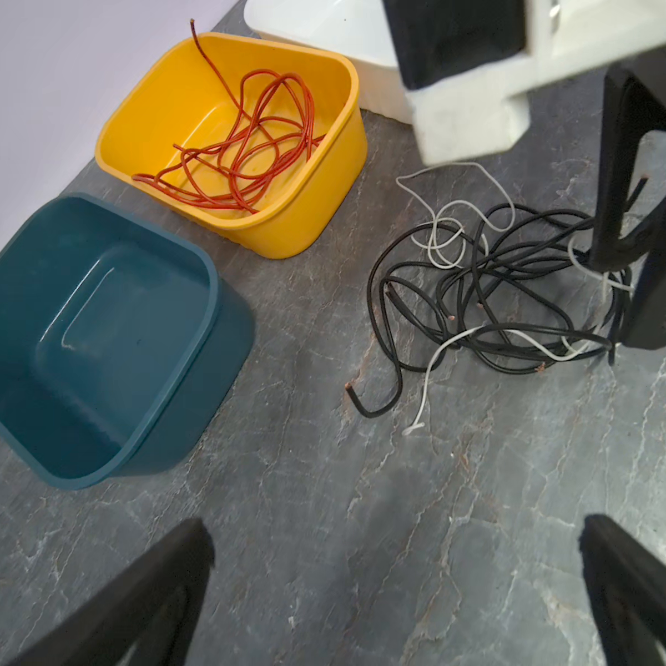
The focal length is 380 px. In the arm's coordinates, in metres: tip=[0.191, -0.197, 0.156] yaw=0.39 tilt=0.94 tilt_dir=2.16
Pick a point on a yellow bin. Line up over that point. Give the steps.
Yellow bin: at (308, 218)
Where the gripper would land: (448, 529)
Offset right in the image ≈ -0.088 m
Offset up in the image ≈ 0.204 m
Image right, in the arm's axes = (cos(yaw), sin(yaw)) = (cos(0.39), sin(0.39)) = (0.925, 0.380)
Image up, in the arm's axes = (-sin(yaw), cos(yaw)) = (-0.380, 0.925)
Move = offset right × image right + offset up × image up = -0.088 × (0.925, 0.380) + 0.204 × (-0.380, 0.925) = (-0.159, 0.155) m
Goal = tip + move = (0.191, -0.197) + (-0.159, 0.155) = (0.032, -0.042) m
Distance to move = √((-0.159)² + 0.155²) = 0.222 m
Lined up to begin with (within 0.02 m)? 0.222 ≥ 0.02, so no
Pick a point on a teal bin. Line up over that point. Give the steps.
Teal bin: at (193, 414)
Where the gripper would land: (448, 529)
Offset right in the image ≈ -0.168 m
Offset up in the image ≈ 0.068 m
Image right, in the arm's axes = (cos(yaw), sin(yaw)) = (cos(0.39), sin(0.39)) = (0.925, 0.380)
Image up, in the arm's axes = (-sin(yaw), cos(yaw)) = (-0.380, 0.925)
Move = offset right × image right + offset up × image up = -0.168 × (0.925, 0.380) + 0.068 × (-0.380, 0.925) = (-0.181, -0.001) m
Goal = tip + move = (0.191, -0.197) + (-0.181, -0.001) = (0.010, -0.198) m
Distance to move = √((-0.181)² + (-0.001)²) = 0.181 m
Lined up to begin with (within 0.02 m)? 0.181 ≥ 0.02, so no
